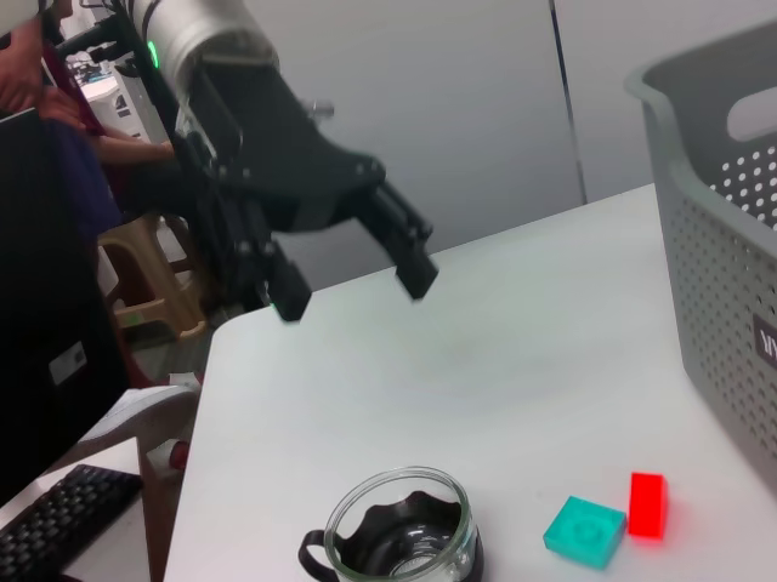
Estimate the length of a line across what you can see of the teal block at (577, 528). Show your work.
Physical size ≈ 3.3 cm
Opposite edges: (553, 520), (618, 543)
Apparent size = √((618 − 553)² + (543 − 520)²) = 69 px
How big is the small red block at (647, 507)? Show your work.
Physical size ≈ 3.0 cm
Opposite edges: (645, 536), (651, 475)
Apparent size = √((651 − 645)² + (536 − 475)²) = 61 px
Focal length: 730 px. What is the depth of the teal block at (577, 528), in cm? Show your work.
Distance from the camera = focal length × physical size / apparent size = 730 × 3.3 / 69 = 34.9 cm
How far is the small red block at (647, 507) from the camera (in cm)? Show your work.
Distance from the camera = focal length × physical size / apparent size = 730 × 3.0 / 61 = 35.9 cm
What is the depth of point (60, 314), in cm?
80.1
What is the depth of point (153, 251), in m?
2.347
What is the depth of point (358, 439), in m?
0.510
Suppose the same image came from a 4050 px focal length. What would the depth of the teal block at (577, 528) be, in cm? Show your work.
Distance from the camera = focal length × physical size / apparent size = 4050 × 3.3 / 69 = 193.7 cm
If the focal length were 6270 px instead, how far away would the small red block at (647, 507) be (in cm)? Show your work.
Distance from the camera = focal length × physical size / apparent size = 6270 × 3.0 / 61 = 308.4 cm
